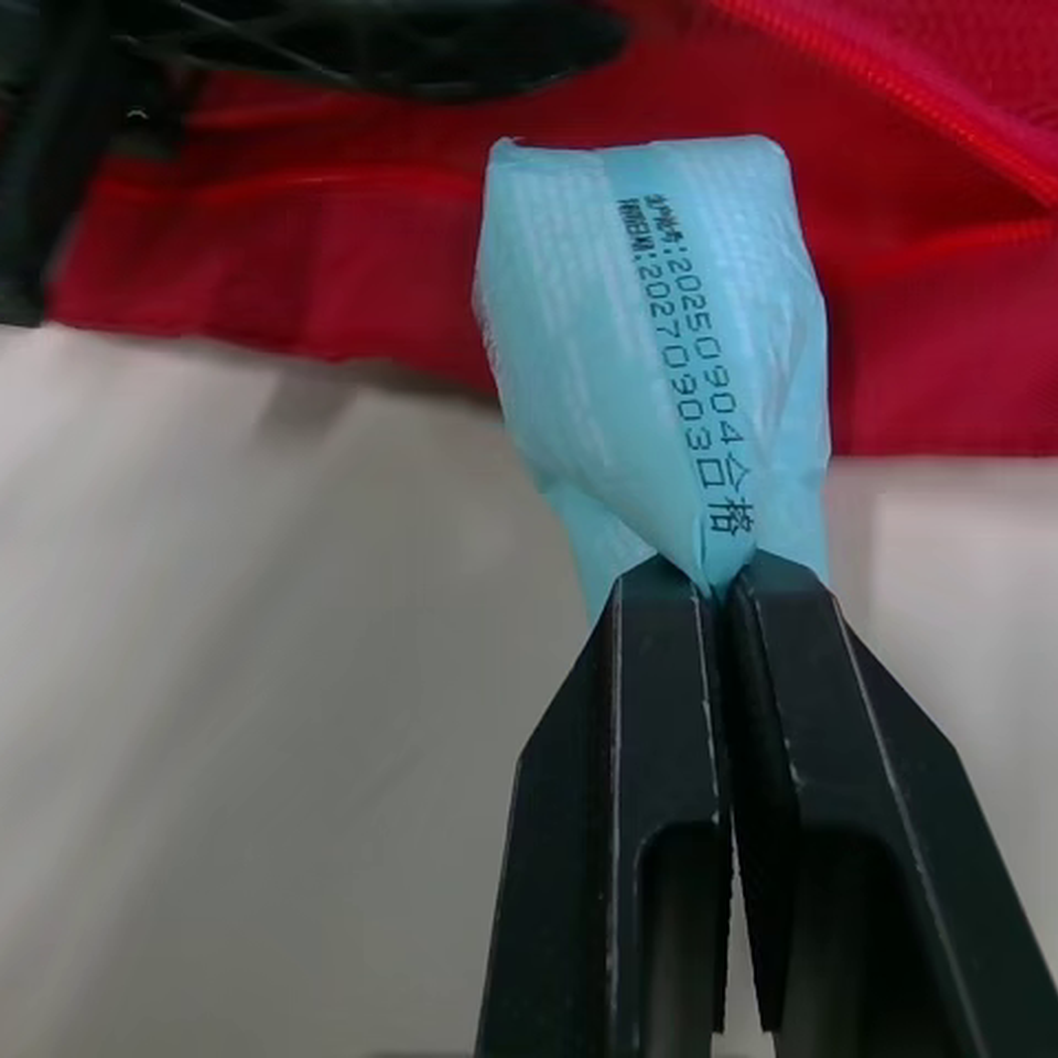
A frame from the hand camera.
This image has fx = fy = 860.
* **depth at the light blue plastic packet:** 10 cm
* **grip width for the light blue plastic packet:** 4 cm
